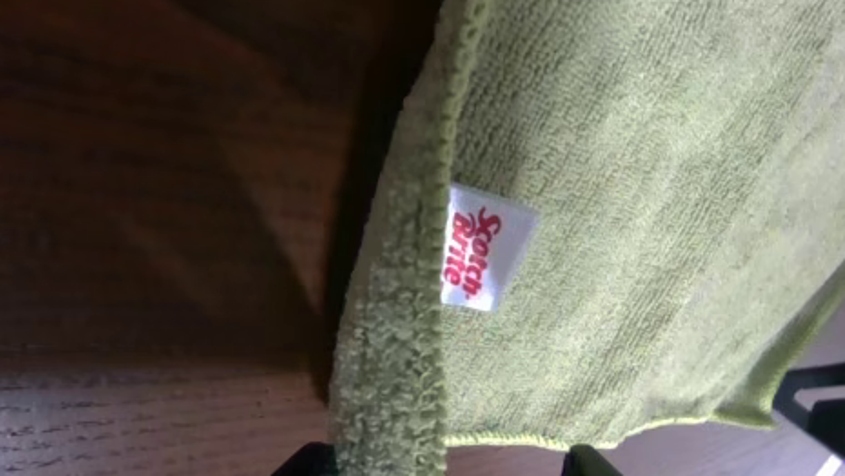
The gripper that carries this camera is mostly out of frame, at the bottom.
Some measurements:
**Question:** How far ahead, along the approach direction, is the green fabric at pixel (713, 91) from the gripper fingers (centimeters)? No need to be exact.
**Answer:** That'd be 8 cm.

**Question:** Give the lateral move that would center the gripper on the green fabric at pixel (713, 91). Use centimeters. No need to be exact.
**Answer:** About 7 cm right, I think.

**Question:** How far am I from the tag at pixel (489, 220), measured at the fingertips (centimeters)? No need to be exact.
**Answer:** approx 5 cm

